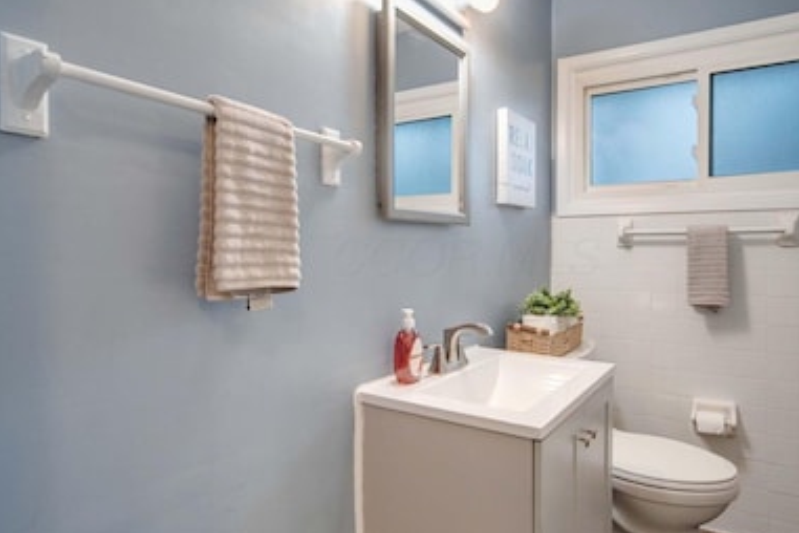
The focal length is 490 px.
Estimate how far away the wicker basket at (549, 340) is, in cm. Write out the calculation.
Edges: (505, 341), (583, 336)
Actual span ≈ 29.8 cm
Span in pixels = √((583 - 505)² + (341 - 336)²) = 78 px
Distance from the camera = focal length · actual span / span in pixels = 490 · 29.8 / 78 = 187.2 cm
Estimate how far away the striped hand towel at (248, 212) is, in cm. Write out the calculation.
Edges: (258, 108), (248, 302)
Actual span ≈ 34.3 cm
Span in pixels = √((258 - 248)² + (302 - 108)²) = 194 px
Distance from the camera = focal length · actual span / span in pixels = 490 · 34.3 / 194 = 86.6 cm
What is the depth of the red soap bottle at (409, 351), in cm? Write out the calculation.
Edges: (406, 307), (406, 384)
Actual span ≈ 20.3 cm
Span in pixels = 384 - 307 = 77 px
Distance from the camera = focal length · actual span / span in pixels = 490 · 20.3 / 77 = 129.2 cm
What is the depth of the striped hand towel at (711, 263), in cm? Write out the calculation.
Edges: (709, 226), (708, 310)
Actual span ≈ 34.2 cm
Span in pixels = √((709 - 708)² + (310 - 226)²) = 84 px
Distance from the camera = focal length · actual span / span in pixels = 490 · 34.2 / 84 = 199.5 cm
